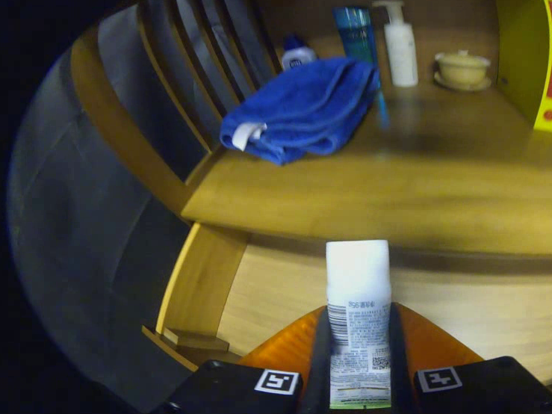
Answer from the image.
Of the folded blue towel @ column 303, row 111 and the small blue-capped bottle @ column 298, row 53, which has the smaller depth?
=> folded blue towel
